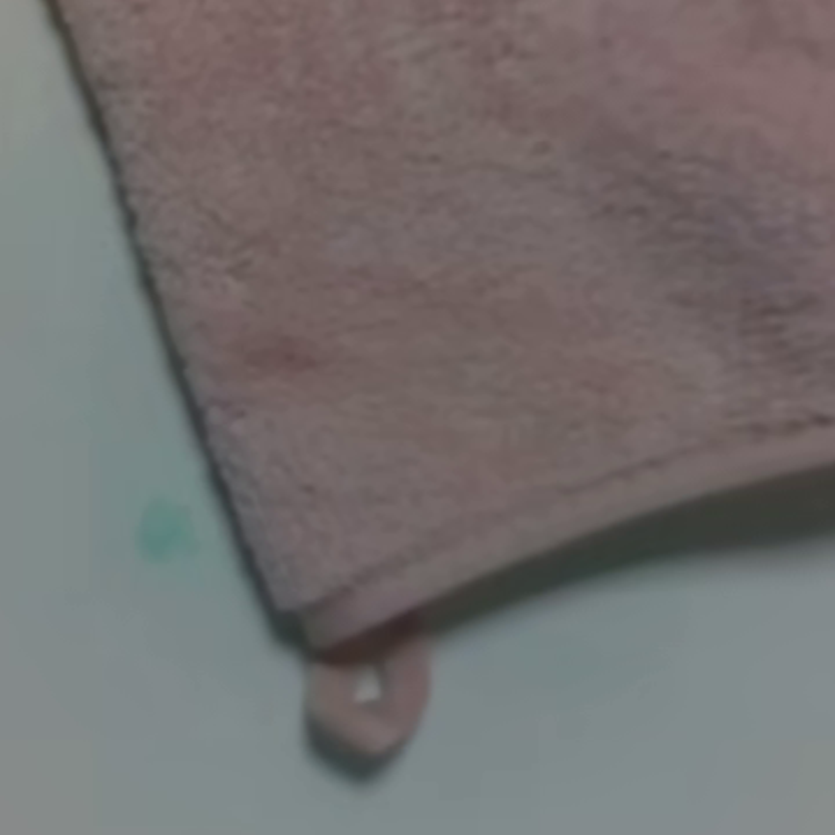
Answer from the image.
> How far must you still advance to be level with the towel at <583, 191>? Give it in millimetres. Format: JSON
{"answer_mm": 100}
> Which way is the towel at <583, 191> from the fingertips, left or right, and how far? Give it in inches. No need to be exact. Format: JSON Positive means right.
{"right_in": 1}
